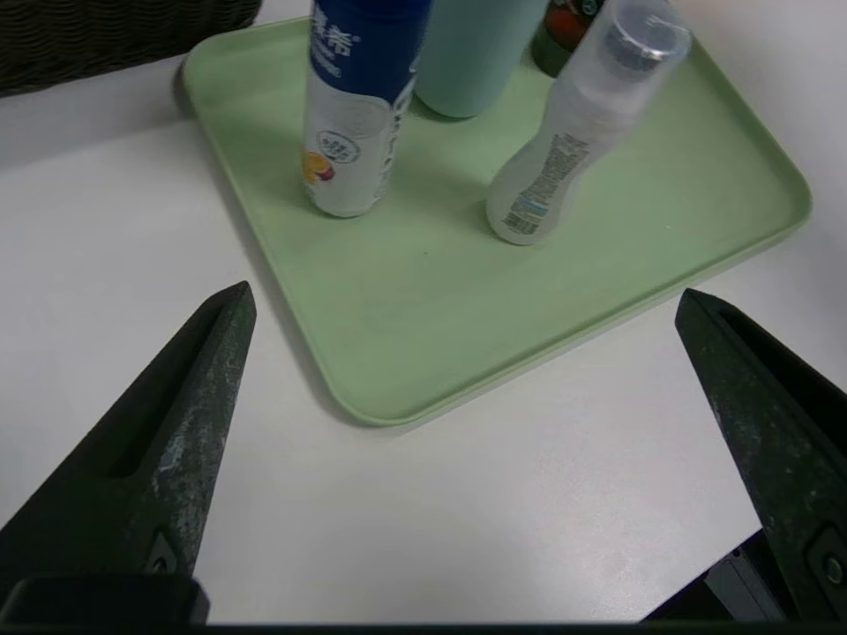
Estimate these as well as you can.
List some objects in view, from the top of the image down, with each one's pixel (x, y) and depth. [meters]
- blue and white can: [363, 54], 0.224 m
- clear plastic bottle: [603, 91], 0.243 m
- green tray: [408, 309], 0.324 m

